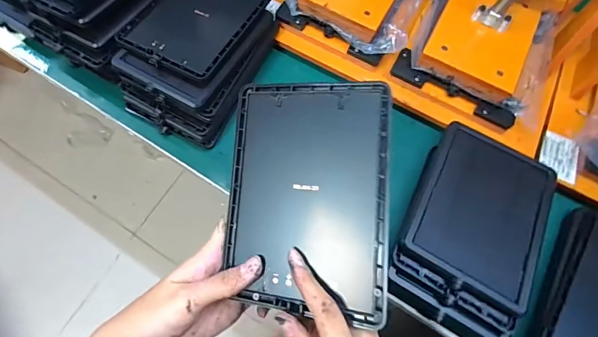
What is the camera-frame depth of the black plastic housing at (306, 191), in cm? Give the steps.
Edges: (312, 83), (303, 317)
Actual size parallel to the image plane ≈ 17.1 cm
Apparent size = √((312 - 303)² + (317 - 83)²) = 234 px
Focal length ≈ 370 px
Distance from the camera = focal length · actual size / apparent size = 370 · 17.1 / 234 = 27.0 cm
